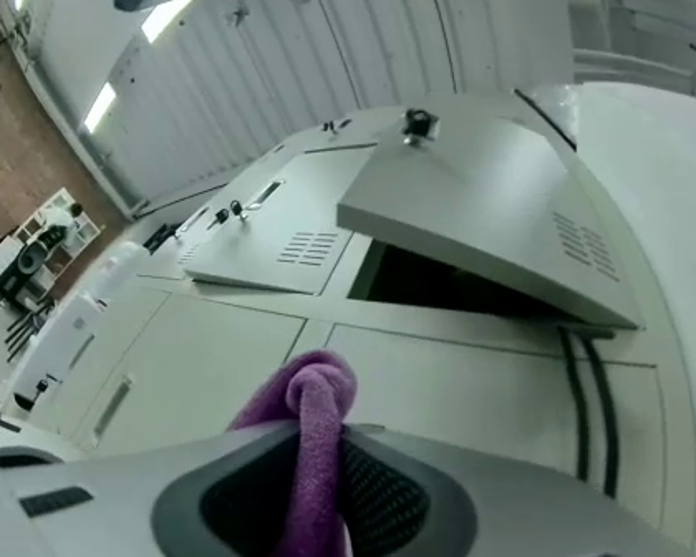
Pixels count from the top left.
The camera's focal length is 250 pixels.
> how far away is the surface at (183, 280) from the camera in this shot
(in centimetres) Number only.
38.1
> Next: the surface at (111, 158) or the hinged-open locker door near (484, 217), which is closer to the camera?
hinged-open locker door near (484, 217)
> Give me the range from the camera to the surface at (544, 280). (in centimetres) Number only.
14.7
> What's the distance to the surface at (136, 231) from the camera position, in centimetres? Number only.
328.8
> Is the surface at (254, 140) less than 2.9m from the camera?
Yes.
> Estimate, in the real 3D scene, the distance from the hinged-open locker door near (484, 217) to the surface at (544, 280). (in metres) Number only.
0.061
